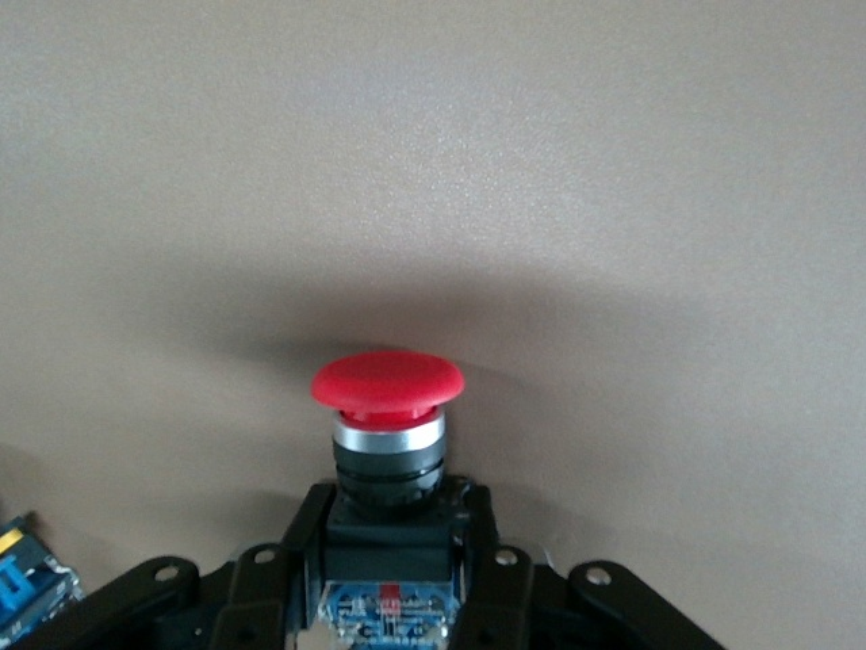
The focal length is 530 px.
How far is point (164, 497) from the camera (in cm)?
16.3
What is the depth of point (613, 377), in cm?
15.2
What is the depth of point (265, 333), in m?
0.155
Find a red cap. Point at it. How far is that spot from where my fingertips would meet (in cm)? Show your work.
Where the fingertips would meet: pixel (401, 517), depth ~ 16.4 cm
Red cap: pixel (389, 389), depth ~ 13.1 cm
Forward = object depth - fingertip depth = 13.1 - 16.4 = -3.3 cm
Right of the fingertips ~ -0.1 cm
Down from the fingertips ~ -4.4 cm
Straight-line distance = sqrt(forward**2 + right**2 + down**2) = sqrt((-3.3)**2 + (-0.1)**2 + (-4.4)**2) = 5.5 cm
